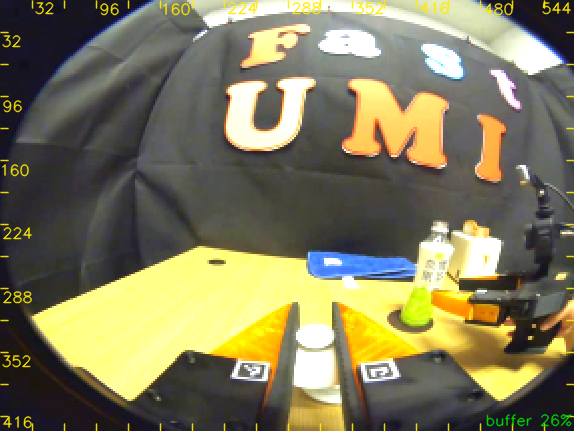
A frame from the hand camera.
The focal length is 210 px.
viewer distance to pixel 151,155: 59.2 centimeters
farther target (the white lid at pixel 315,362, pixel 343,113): Pixel 343,113
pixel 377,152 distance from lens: 58.4 centimeters
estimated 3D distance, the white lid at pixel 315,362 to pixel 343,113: 70.2 centimeters
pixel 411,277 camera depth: 50.3 centimeters
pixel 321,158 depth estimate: 62.6 centimeters
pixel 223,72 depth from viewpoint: 63.8 centimeters
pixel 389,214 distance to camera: 60.8 centimeters
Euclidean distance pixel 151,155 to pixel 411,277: 94.2 centimeters
